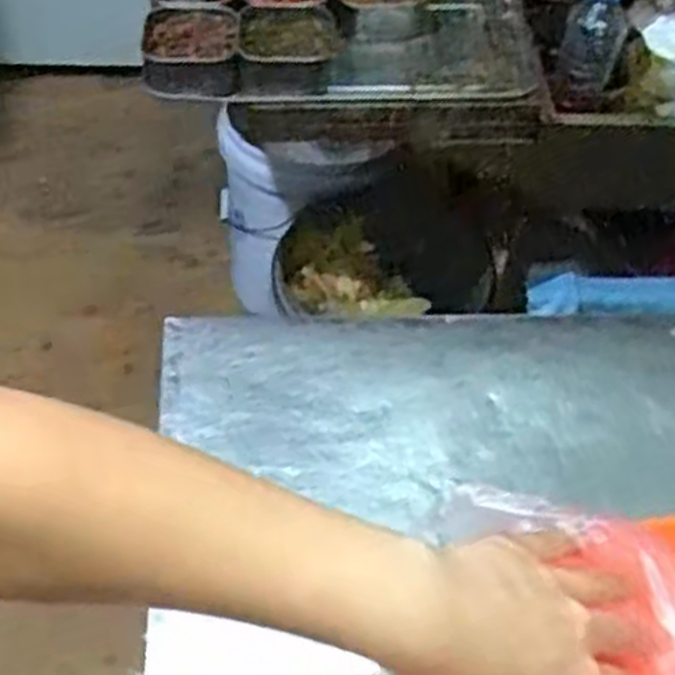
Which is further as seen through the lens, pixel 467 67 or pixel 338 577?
pixel 467 67

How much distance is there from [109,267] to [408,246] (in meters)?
0.74

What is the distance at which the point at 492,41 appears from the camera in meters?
1.24

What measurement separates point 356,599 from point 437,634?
0.04 metres

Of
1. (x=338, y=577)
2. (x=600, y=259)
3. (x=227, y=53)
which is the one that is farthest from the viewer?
(x=600, y=259)

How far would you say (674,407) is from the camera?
30.97 inches

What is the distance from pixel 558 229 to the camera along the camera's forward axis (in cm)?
138.2

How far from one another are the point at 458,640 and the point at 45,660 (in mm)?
1235

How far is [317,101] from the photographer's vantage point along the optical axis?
112.9cm

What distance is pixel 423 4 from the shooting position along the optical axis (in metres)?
1.22

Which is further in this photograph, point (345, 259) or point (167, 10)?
point (345, 259)

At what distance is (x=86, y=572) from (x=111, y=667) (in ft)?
4.02

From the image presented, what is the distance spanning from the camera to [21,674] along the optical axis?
147.1 cm

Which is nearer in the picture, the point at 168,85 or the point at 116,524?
the point at 116,524

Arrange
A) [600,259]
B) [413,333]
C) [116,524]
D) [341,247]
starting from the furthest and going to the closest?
[341,247] → [600,259] → [413,333] → [116,524]

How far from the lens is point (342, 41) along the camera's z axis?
113.2 centimetres

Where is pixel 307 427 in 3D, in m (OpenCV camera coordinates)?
(-0.023, 0.068, 0.761)

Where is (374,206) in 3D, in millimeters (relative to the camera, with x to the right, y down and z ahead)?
(57, -205, 1552)

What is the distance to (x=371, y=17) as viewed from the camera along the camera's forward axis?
1.16 metres

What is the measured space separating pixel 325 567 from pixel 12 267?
1.73m

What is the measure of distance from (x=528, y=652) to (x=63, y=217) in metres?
1.77

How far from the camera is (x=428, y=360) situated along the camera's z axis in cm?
79.7

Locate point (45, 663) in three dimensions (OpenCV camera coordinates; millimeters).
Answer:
(-436, 486, 1484)
